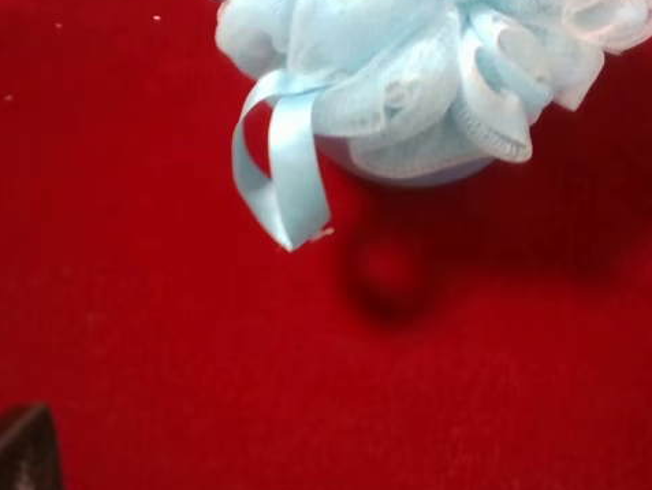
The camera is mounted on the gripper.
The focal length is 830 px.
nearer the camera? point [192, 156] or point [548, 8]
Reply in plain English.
Should be point [548, 8].
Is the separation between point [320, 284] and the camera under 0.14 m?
nope
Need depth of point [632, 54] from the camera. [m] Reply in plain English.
It's roughly 0.357 m from the lens.
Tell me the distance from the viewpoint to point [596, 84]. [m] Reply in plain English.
Point [596, 84] sits about 0.354 m away.
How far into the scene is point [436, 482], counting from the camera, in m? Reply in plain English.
It's roughly 0.317 m from the lens.
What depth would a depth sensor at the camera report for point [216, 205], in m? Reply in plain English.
That's 0.351 m.
